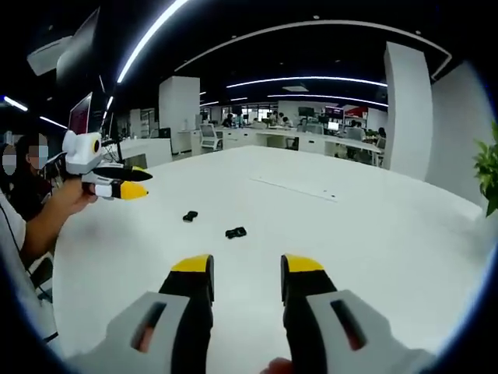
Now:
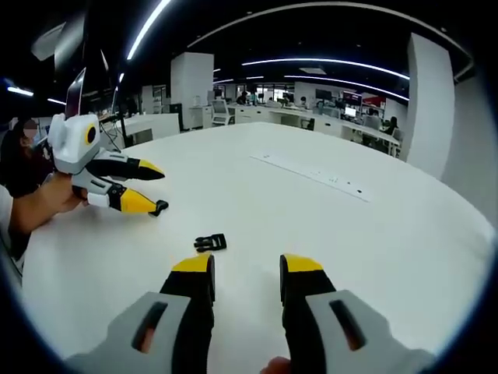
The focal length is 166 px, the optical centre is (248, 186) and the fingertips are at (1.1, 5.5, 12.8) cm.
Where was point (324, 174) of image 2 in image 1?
[312, 188]
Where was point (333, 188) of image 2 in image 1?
[321, 198]
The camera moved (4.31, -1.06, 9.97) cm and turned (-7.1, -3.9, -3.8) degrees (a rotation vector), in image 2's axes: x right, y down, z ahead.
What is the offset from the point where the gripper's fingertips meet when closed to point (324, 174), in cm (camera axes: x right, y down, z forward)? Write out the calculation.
Same point in image 1: (312, 188)
Lens distortion: small
Corrected for the turn = (312, 188) rotated by (7.1, 3.9, 3.8) degrees = (326, 172)
Disparity in x = 326 - 324 = 2 px, too small to triangulate
Estimated depth ~ 32.3 cm
Right of the camera ~ 16.1 cm
Down from the camera ~ -2.5 cm
Offset = (right, down, depth) - fingertips = (16.1, -2.5, 32.3) - (1.1, 5.5, 12.8) = (15.0, -8.0, 19.5) cm
If I closed now, would that point be between the fingertips? no
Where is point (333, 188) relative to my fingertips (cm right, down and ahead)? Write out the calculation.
Same point in image 1: (321, 198)
Lens distortion: small
Corrected for the turn = (321, 198) rotated by (7.1, 3.9, 3.8) degrees = (334, 183)
Disparity in y = 183 - 188 = -5 px, too small to triangulate
Estimated depth ~ 27.6 cm
Right of the camera ~ 15.6 cm
Down from the camera ~ 0.2 cm
Offset = (right, down, depth) - fingertips = (15.6, 0.2, 27.6) - (1.1, 5.5, 12.8) = (14.5, -5.3, 14.8) cm
If I closed now, would that point be between the fingertips? no
